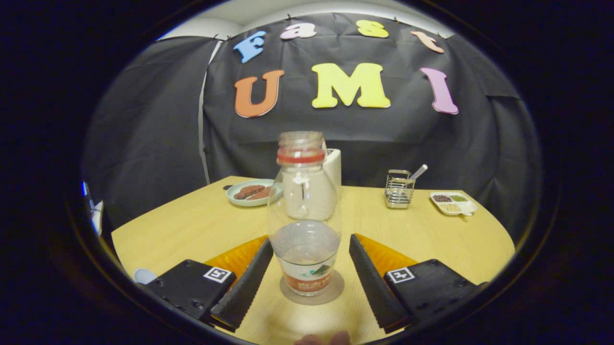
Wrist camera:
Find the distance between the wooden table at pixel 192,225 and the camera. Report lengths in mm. I'd say 337 millimeters.
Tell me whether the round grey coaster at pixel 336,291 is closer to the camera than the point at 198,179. Yes.
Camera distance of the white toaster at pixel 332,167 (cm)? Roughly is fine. 34 centimeters.
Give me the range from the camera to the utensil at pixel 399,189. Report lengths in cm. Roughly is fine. About 37 centimeters.
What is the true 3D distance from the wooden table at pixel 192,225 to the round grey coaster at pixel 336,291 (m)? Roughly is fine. Close to 0.42 meters.
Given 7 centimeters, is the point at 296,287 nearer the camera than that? No.
